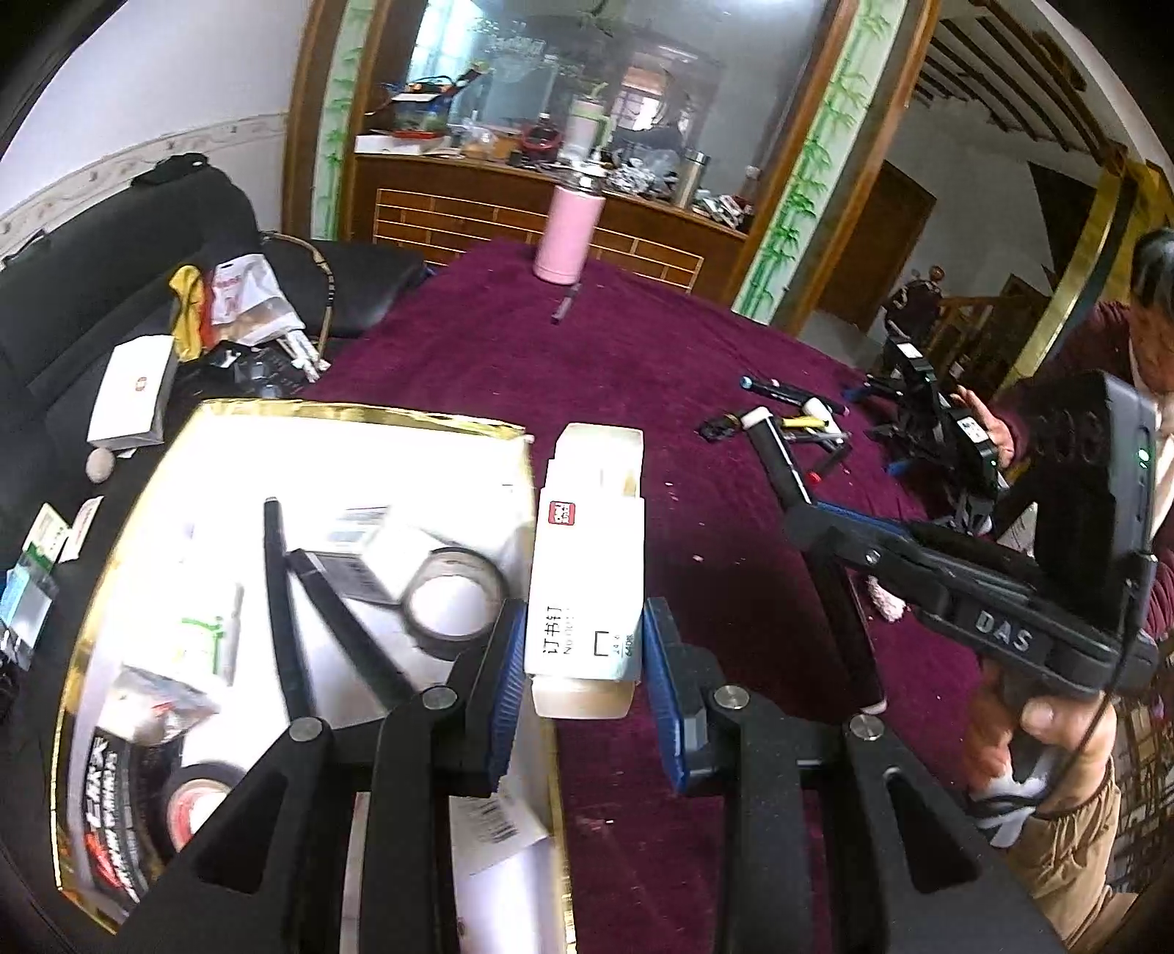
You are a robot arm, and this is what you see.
### Would the gold-rimmed white box @ x=353, y=409 appear on the right or left if this photo were shown unmirrored?
left

### Would a gripper nudging the gold-rimmed white box @ x=353, y=409 straight to the image's closest side edge push it right or left?
left

